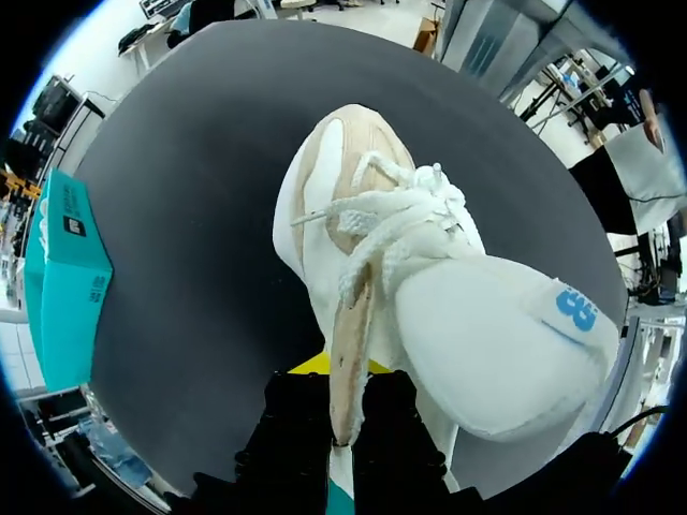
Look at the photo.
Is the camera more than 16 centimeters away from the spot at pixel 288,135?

Yes

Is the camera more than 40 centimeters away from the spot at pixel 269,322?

No

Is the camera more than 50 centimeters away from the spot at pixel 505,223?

No

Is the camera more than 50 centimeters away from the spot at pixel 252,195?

No

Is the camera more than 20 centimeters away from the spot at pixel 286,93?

Yes

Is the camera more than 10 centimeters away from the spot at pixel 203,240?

Yes

